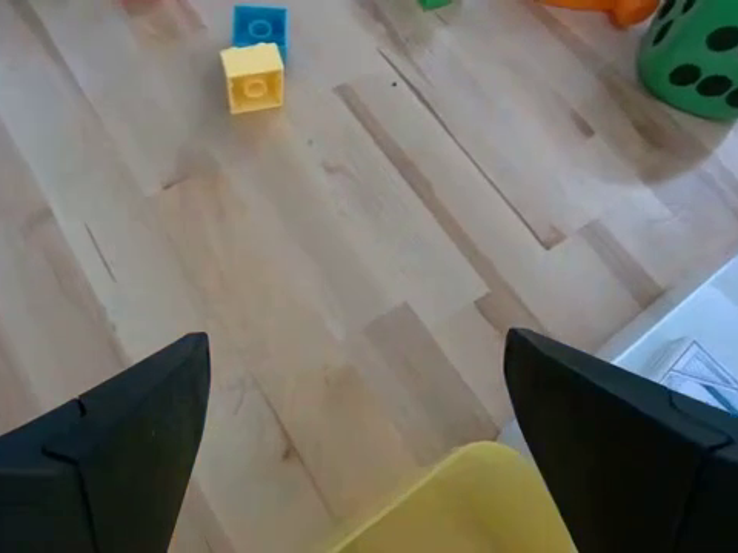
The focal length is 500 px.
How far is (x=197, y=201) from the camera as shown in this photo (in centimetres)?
26.6

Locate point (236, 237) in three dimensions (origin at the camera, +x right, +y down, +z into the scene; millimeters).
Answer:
(-72, -21, 264)

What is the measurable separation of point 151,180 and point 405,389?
0.176 meters

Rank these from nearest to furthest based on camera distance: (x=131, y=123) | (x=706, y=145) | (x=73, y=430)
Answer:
(x=73, y=430) < (x=131, y=123) < (x=706, y=145)

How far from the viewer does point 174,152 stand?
0.900 ft

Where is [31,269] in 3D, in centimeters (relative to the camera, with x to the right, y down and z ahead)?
(-17.0, -0.3, 23.7)

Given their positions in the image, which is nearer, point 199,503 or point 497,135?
point 199,503

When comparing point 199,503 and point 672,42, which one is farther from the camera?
point 672,42

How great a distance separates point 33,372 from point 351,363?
0.498 feet

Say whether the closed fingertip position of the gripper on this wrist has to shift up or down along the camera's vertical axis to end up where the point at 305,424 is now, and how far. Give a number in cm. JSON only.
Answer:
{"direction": "down", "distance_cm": 5.2}

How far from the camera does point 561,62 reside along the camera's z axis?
0.352 metres

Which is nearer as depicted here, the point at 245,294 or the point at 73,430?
the point at 73,430

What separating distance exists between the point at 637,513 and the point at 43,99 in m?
0.329

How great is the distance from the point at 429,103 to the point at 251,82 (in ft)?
0.371

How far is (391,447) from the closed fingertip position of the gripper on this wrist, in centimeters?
14.6

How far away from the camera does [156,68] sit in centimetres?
29.2

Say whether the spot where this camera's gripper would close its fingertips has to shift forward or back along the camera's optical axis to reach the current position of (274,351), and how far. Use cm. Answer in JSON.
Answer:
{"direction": "forward", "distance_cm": 13.7}

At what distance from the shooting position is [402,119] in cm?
31.1

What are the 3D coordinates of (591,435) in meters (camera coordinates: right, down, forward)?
(0.035, 0.025, 0.082)

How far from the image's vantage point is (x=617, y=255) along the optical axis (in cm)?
30.3

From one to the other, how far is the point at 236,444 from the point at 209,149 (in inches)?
6.38

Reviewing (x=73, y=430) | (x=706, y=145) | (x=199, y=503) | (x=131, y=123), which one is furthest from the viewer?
(x=706, y=145)

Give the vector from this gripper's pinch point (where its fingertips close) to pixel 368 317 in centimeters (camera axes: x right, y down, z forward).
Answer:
(-0.1, 0.3, 15.2)

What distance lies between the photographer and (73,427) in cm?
6.2

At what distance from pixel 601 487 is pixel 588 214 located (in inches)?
10.15

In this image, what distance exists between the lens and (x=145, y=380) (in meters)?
0.078

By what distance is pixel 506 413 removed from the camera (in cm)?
25.7
